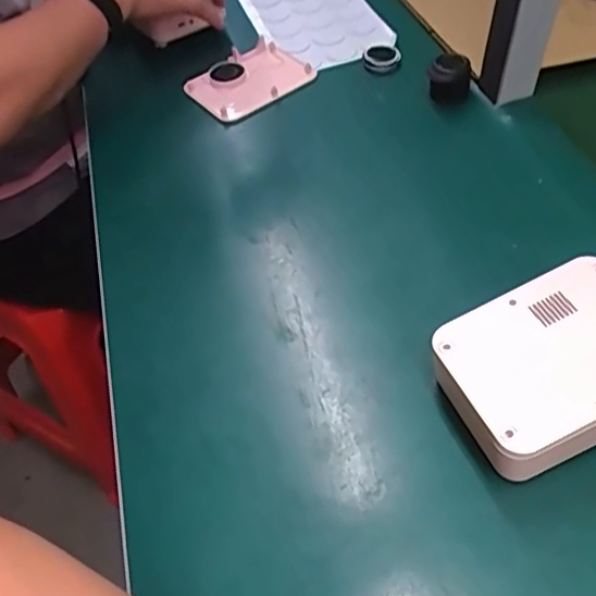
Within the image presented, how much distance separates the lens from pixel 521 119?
0.593 meters

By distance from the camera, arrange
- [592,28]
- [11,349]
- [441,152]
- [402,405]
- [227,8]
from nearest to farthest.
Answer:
[402,405], [441,152], [592,28], [227,8], [11,349]

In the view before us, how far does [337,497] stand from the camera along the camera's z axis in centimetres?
38.6

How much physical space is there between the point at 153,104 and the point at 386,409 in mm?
403

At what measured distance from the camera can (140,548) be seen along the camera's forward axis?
1.244 ft

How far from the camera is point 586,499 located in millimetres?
366

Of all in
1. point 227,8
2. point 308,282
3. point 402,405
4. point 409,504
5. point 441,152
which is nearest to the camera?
point 409,504

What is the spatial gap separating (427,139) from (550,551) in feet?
1.294

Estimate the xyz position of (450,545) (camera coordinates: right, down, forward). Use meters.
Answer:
(0.089, 0.144, 0.359)

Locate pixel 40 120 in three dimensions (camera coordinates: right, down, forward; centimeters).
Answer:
(-24.9, -17.2, 59.8)

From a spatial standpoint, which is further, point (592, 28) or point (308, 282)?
point (592, 28)

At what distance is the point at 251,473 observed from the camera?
15.77 inches

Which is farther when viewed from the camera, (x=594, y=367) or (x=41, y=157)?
(x=41, y=157)

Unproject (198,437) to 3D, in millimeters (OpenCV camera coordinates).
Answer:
(-68, 95, 420)

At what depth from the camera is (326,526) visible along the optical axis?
37.8cm

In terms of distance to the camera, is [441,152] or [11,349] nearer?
[441,152]

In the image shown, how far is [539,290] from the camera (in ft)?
1.303

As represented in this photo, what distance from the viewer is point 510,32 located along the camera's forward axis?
0.556m

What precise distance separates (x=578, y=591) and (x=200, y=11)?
63.9 cm

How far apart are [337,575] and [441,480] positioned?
0.279 feet

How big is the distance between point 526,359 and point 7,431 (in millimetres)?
1039

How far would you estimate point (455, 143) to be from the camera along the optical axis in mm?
594

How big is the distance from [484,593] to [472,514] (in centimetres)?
4.3
